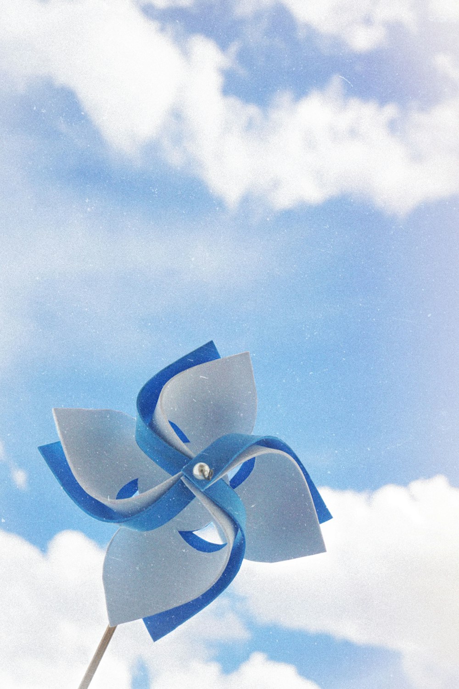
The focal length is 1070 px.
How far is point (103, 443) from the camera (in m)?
0.63
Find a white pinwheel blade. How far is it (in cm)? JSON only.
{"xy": [159, 569], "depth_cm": 61.5}
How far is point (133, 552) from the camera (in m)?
0.62
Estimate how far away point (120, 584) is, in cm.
60.9
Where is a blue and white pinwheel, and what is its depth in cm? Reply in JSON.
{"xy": [186, 488], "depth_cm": 60.7}
